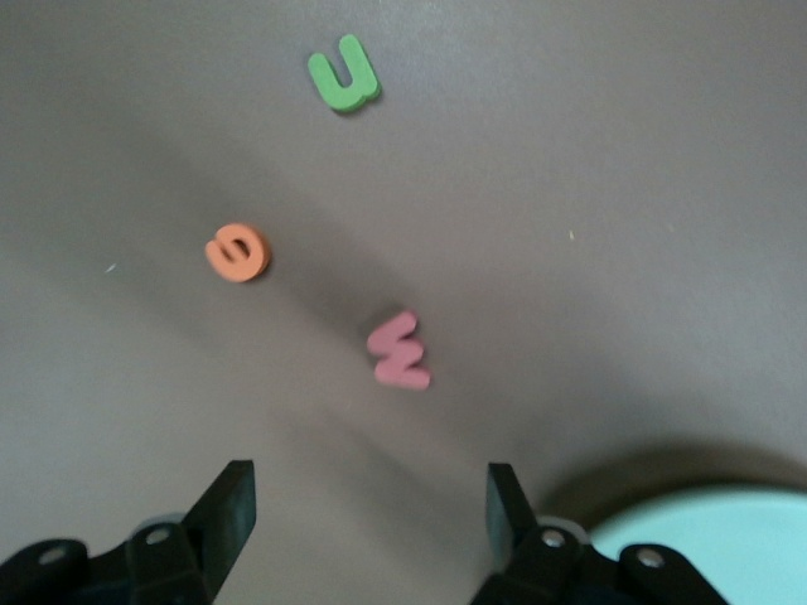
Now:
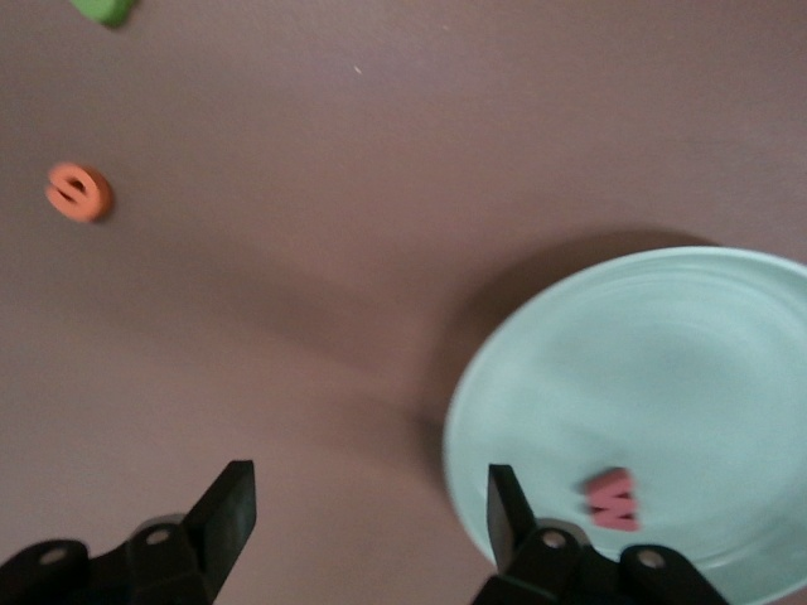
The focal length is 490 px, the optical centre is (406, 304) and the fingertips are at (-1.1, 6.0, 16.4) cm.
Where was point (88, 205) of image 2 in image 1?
[244, 267]
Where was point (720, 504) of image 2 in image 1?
out of view
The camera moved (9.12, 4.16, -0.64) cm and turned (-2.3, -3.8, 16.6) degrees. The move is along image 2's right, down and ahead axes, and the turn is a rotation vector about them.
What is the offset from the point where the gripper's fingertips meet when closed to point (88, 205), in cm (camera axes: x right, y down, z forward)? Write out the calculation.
Same point in image 1: (244, 267)
Lens distortion: small
Corrected for the turn = (244, 267) rotated by (2.3, 3.8, -16.6) degrees = (272, 291)
Disparity in x = 272 - 88 = 184 px
Pixels from centre = 272 - 406 = -134 px
Depth = (focal length * move right - pixels from centre * move ahead) / disparity = (490 * 9.12 - (-134) * (-0.64)) / 184 = (4468.8 - 85.76) / 184 = 4383.04 / 184 = 23.8 cm
Right of the camera ~ -15.7 cm
Down from the camera ~ -4.9 cm
Offset = (right, down, depth) - fingertips = (-15.7, -4.9, 23.8) - (-1.1, 6.0, 16.4) = (-14.6, -10.9, 7.4) cm
Would the fingertips close on that exact spot? no
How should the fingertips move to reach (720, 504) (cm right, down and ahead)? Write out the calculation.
Same point in image 1: out of view, so can't triangulate
Depth by eye ~ 25.0 cm
Right of the camera ~ 16.2 cm
Down from the camera ~ 10.4 cm
Offset = (right, down, depth) - fingertips = (16.2, 10.4, 25.0) - (-1.1, 6.0, 16.4) = (17.3, 4.4, 8.6) cm
Would the fingertips close on that exact spot? no
